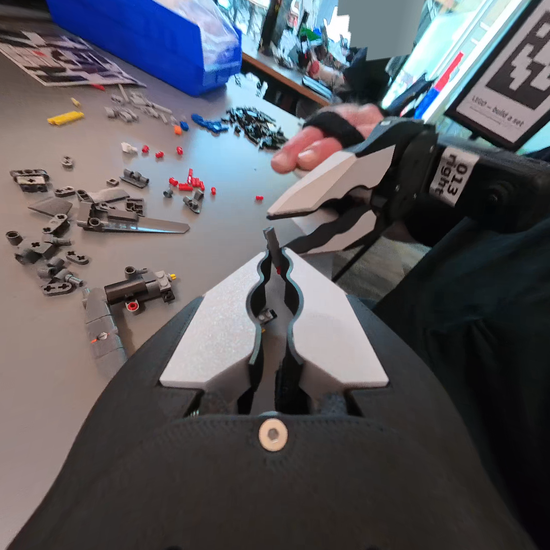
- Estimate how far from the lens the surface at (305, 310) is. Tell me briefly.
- The surface at (305, 310) appears at a camera distance of 0.087m.
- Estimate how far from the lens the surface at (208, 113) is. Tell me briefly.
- The surface at (208, 113) appears at a camera distance of 0.428m.
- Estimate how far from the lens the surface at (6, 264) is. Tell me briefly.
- The surface at (6, 264) appears at a camera distance of 0.158m.
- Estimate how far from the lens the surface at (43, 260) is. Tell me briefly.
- The surface at (43, 260) appears at a camera distance of 0.167m.
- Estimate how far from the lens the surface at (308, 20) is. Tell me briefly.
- The surface at (308, 20) appears at a camera distance of 2.260m.
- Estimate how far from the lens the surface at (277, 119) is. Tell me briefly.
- The surface at (277, 119) appears at a camera distance of 0.548m.
